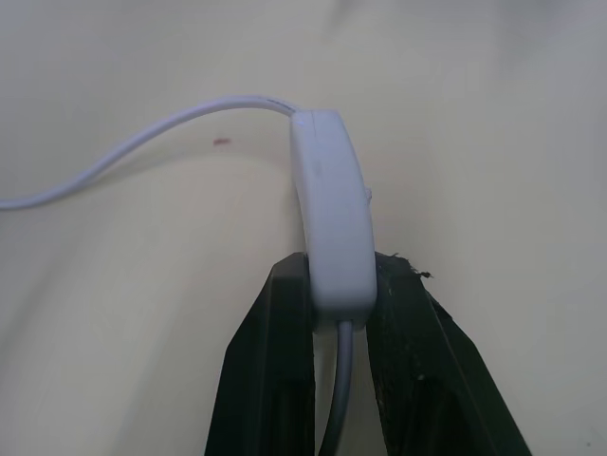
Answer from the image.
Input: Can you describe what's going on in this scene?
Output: Two dark gripper fingers are holding a white plastic piece with a thin cord coming out of each end. Below it is a plain, pale surface with a small reddish mark on it. One length of cord curves away to the left, and the other runs down between the fingers.
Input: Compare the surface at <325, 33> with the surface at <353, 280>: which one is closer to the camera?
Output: surface at <353, 280>
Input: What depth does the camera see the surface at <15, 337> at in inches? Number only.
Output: 4.5
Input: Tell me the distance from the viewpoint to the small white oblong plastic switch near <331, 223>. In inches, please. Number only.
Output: 3.1
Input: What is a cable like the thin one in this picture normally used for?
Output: Carrying electricity or signals
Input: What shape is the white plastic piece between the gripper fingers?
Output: Long, slightly curved block
